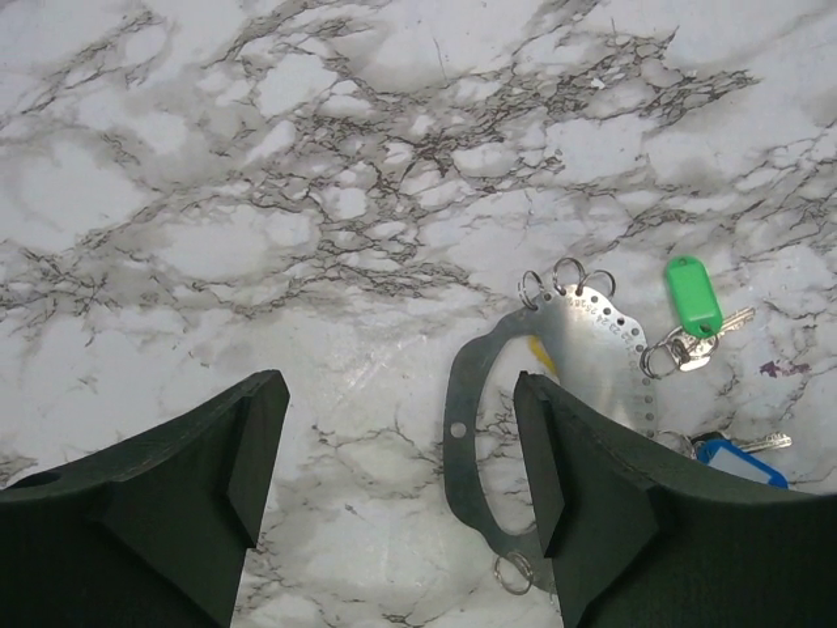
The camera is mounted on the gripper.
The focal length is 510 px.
The camera's distance to the blue key tag comes out to 281 millimetres.
Physically, the green key is about 48 millimetres in length.
The segment joining the green key at (x=696, y=301) and the blue key tag at (x=719, y=454) has a length of 86 millimetres.
The breadth of the green key is about 23 millimetres.
Along the camera's viewing axis, the green key is 288 millimetres out.
